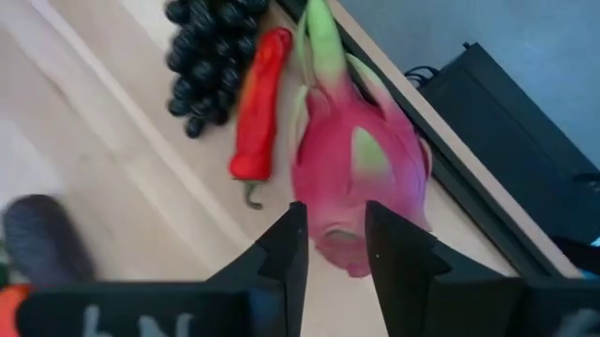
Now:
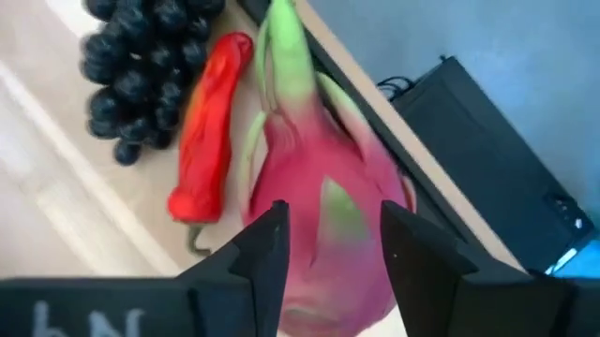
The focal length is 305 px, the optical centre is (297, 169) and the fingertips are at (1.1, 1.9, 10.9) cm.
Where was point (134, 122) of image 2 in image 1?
[202, 101]
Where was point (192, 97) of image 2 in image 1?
[246, 81]
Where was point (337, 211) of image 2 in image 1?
[364, 149]
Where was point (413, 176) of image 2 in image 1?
[433, 143]
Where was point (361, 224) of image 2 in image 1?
[385, 159]
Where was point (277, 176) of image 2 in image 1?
[317, 134]
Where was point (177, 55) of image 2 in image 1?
[234, 47]
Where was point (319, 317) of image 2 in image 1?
[355, 236]
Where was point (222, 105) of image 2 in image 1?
[270, 86]
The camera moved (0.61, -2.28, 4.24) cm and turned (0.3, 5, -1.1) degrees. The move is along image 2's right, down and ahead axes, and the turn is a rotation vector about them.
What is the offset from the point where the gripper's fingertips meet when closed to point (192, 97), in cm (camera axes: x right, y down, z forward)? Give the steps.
Match in image 1: (246, 81)
Lens distortion: small
Without the rotation = (246, 81) rotated by (-0.3, -5, 1.1) degrees = (220, 80)
Parallax in x = 220 - 192 = 28 px
Pixels from centre = 220 - 297 = -77 px
Depth = (focal length * move right - pixels from centre * move ahead) / parallax = (305 * 0.61 - (-77) * 4.24) / 28 = (186.05 - (-326.48)) / 28 = 512.53 / 28 = 18.3 cm
Right of the camera = (x - centre x) * depth / focal length = (192 - 297) * 18.3 / 305 = -6.3 cm
Down from the camera = (y - centre y) * depth / focal length = (97 - 169) * 18.3 / 305 = -4.3 cm
From the fingertips = (right, down, depth) - fingertips = (-6.3, -4.3, 18.3) - (1.1, 1.9, 10.9) = (-7.4, -6.2, 7.4) cm
Would closing now pinch that exact spot? no
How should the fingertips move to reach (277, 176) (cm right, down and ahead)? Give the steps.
Match in image 1: (317, 134)
Lens distortion: small
Without the rotation = (317, 134) rotated by (-0.3, -5, 1.1) degrees = (291, 136)
Parallax in y = 136 - 176 = -40 px
Pixels from centre = 136 - 169 = -33 px
Depth = (focal length * move down - pixels from centre * move ahead) / parallax = (305 * (-2.28) - (-33) * 4.24) / (-40) = (-695.4 - (-139.92)) / (-40) = -555.48 / (-40) = 13.9 cm
Right of the camera = (x - centre x) * depth / focal length = (277 - 297) * 13.9 / 305 = -0.9 cm
Down from the camera = (y - centre y) * depth / focal length = (176 - 169) * 13.9 / 305 = 0.3 cm
From the fingertips = (right, down, depth) - fingertips = (-0.9, 0.3, 13.9) - (1.1, 1.9, 10.9) = (-2.0, -1.6, 3.0) cm
Would closing now pinch that exact spot? no
